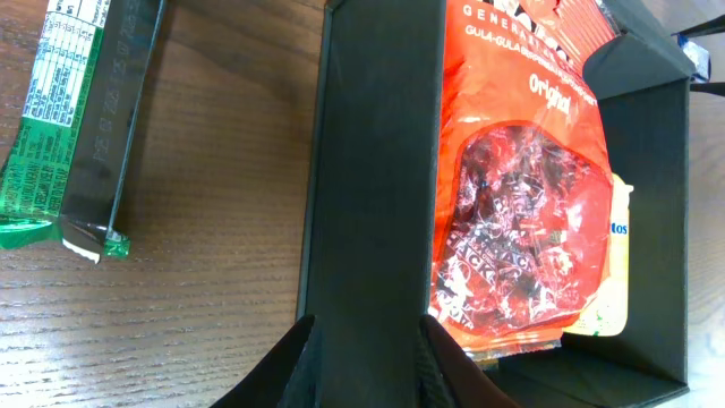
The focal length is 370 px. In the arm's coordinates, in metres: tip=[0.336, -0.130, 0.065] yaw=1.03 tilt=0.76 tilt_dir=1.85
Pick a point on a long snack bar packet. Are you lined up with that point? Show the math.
Long snack bar packet: at (64, 168)
Where the gripper would land, going straight down: (266, 291)
Error right in the picture ≈ -0.069 m
Error up in the picture ≈ 0.046 m
Picture right, in the arm's axes = (cos(yaw), sin(yaw)) = (cos(1.03), sin(1.03)) = (0.515, 0.857)
Picture up, in the arm's axes = (-sin(yaw), cos(yaw)) = (-0.857, 0.515)
Move = error right × picture right + error up × picture up = -0.069 × (0.515, 0.857) + 0.046 × (-0.857, 0.515) = (-0.075, -0.035) m
New position = tip + move = (0.336, -0.130) + (-0.075, -0.035) = (0.261, -0.165) m
Length of the move = √((-0.075)² + (-0.035)²) = 0.083 m
Lined up (within 0.02 m)? 0.083 ≥ 0.02, so no
